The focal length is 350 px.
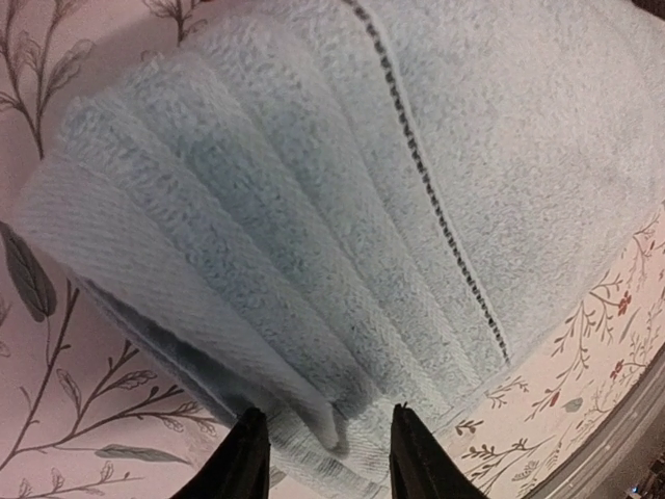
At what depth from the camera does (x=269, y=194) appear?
0.247 feet

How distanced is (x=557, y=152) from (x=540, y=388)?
124mm

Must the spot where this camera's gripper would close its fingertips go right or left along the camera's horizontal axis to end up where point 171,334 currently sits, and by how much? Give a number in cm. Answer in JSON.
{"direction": "left", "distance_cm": 3.7}

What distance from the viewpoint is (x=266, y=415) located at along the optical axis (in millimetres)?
96

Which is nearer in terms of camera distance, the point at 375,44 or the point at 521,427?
the point at 375,44

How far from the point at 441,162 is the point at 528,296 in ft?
0.20

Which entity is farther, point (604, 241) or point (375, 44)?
point (604, 241)

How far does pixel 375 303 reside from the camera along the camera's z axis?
3.72 inches

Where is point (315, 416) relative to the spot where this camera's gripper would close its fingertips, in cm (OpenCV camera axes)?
(-0.5, 0.1, 0.7)

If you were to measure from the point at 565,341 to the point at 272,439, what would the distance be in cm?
15.1

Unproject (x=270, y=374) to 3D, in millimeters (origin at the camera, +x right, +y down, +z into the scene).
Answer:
(-16, 35, 91)

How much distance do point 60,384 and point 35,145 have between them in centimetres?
7.3

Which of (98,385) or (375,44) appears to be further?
(98,385)

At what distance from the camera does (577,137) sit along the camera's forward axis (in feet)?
0.35

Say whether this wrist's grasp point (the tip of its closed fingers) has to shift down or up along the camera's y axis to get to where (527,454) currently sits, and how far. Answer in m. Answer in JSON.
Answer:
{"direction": "down", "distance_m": 0.080}

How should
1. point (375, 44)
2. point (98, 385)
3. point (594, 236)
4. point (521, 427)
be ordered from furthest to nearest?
point (521, 427) > point (594, 236) > point (98, 385) > point (375, 44)

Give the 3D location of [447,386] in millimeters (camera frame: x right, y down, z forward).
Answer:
(39, 47, 108)

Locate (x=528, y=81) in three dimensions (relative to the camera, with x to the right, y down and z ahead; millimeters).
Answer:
(61, -50, 89)

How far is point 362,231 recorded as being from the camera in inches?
3.47

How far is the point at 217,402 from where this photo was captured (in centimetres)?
8.9

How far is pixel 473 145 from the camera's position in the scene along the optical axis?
0.09 meters

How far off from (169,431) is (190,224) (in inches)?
3.00

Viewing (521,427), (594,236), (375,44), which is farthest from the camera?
(521,427)

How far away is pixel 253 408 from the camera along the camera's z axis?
9.1cm

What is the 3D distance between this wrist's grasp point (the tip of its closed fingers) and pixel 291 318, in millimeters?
34

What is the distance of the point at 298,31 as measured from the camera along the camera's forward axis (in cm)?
5.3
